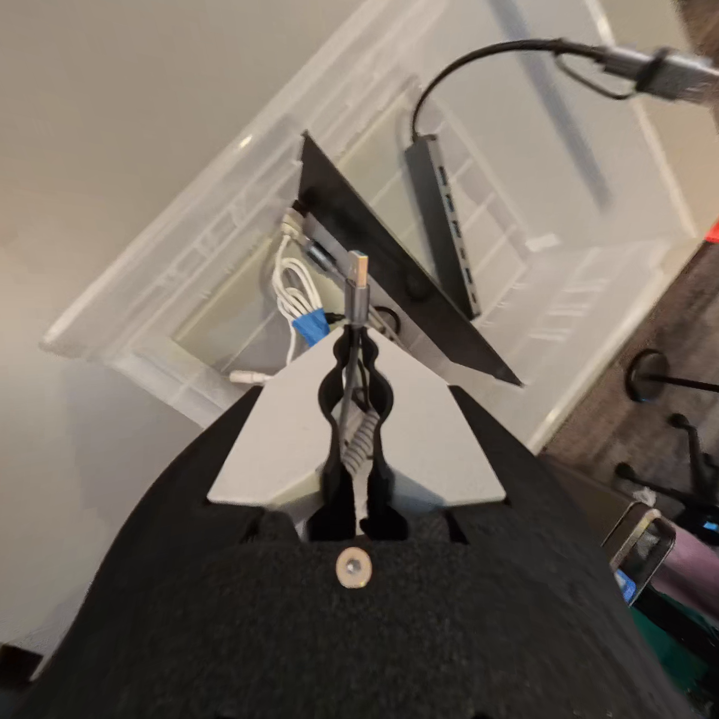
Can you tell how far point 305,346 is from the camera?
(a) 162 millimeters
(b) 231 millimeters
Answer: b
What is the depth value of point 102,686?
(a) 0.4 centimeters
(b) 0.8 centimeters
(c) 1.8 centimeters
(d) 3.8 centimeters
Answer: d
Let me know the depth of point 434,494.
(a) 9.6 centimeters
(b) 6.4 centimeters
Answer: b
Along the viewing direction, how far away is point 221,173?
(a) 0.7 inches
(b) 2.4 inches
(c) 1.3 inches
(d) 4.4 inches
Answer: d
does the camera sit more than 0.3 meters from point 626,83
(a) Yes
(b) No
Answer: b
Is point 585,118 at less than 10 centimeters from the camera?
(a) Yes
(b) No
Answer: b
